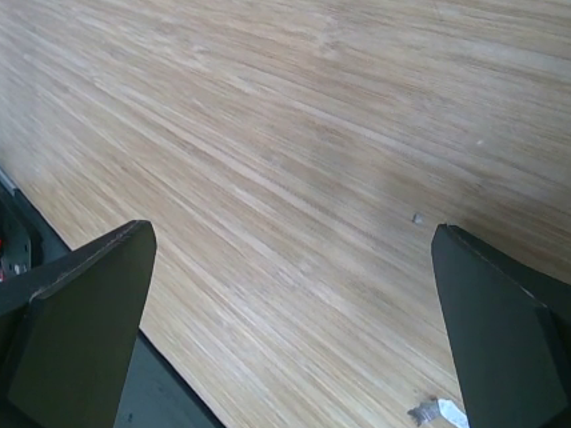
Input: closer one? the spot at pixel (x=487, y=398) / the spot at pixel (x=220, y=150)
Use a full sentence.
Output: Of the spot at pixel (x=220, y=150) and the spot at pixel (x=487, y=398), the one nearer the lens is the spot at pixel (x=487, y=398).
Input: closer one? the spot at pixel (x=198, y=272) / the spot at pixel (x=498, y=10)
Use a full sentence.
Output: Of the spot at pixel (x=498, y=10) and the spot at pixel (x=198, y=272), the one nearer the lens is the spot at pixel (x=498, y=10).
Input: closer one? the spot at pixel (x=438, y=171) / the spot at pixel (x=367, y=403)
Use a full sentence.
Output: Of the spot at pixel (x=367, y=403) and the spot at pixel (x=438, y=171), the one nearer the lens is the spot at pixel (x=438, y=171).
